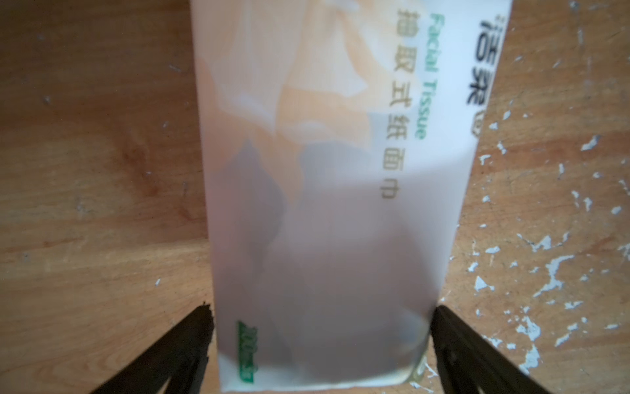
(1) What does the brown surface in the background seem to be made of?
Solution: Wood, or something wood-grained
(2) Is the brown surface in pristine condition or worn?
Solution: It looks worn, with pale chips and flecks scattered over its right side.
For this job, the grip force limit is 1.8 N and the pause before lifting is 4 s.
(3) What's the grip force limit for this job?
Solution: 1.8 N
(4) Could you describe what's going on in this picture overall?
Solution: A pale, printed pack of facial tissues is seen up close above a brown surface with scattered whitish marks. Two dark gripper fingers reach in from the bottom edge, one on each side of the pack. The image is somewhat blurry.
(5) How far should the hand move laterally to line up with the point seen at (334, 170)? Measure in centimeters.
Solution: right 0.5cm
